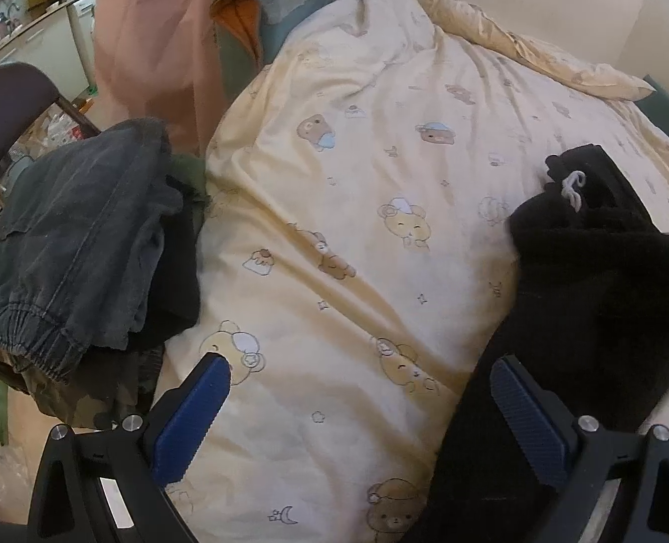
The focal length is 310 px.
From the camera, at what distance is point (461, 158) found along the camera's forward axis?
36.9 centimetres

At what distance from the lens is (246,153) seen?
1.022ft

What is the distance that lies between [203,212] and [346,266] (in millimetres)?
179

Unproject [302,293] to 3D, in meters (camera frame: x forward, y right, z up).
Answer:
(0.250, -0.026, -0.018)

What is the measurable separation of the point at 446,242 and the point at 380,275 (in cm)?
8.6

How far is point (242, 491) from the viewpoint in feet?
0.573

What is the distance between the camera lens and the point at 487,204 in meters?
0.337

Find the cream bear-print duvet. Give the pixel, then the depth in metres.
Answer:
(347, 258), 0.276 metres

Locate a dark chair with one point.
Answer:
(1, 98)

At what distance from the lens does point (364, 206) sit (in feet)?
1.013

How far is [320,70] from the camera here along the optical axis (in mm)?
350

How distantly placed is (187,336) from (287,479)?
138mm

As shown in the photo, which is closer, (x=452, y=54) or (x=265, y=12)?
(x=265, y=12)

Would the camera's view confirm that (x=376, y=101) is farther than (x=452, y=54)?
No

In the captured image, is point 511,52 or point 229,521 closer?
point 229,521

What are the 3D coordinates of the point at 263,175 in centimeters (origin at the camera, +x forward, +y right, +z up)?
(30.1, -7.4, 9.8)

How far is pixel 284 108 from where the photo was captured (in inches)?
12.80

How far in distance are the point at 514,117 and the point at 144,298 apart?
0.620 m

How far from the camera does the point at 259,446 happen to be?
0.638 feet
